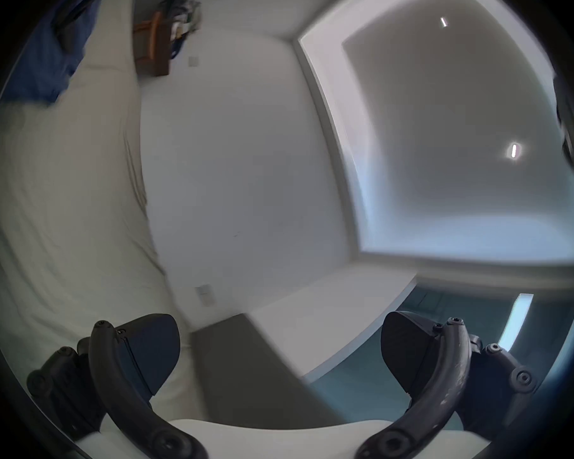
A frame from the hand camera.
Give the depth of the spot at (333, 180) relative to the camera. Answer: 192.9 centimeters.
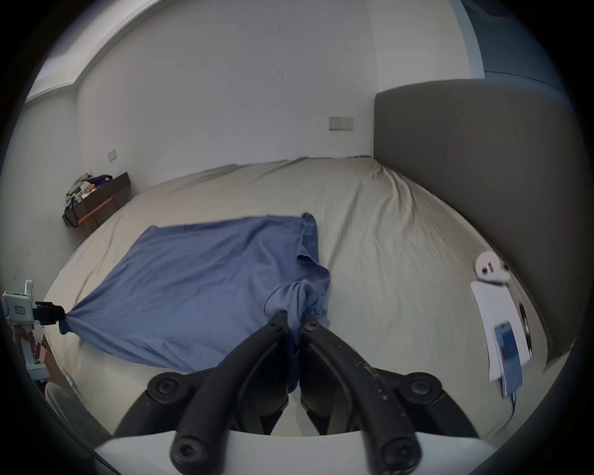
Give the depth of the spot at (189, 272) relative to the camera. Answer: 32.9 centimeters.
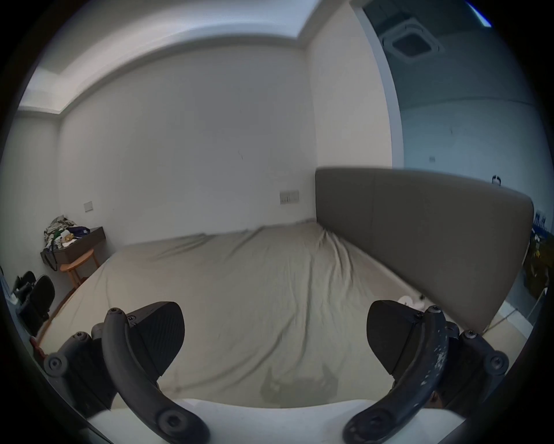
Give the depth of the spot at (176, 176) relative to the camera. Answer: 118.0 centimeters.
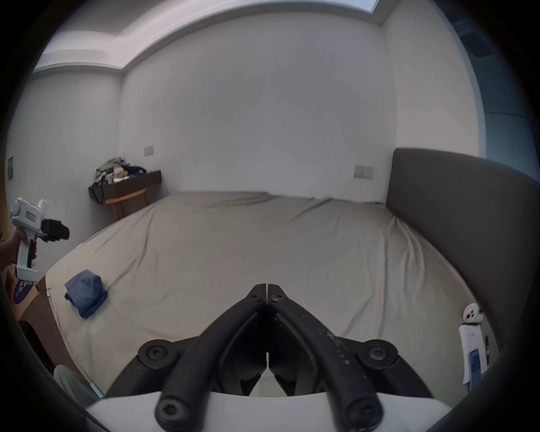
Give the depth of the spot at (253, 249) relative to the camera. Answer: 61.7 centimeters.
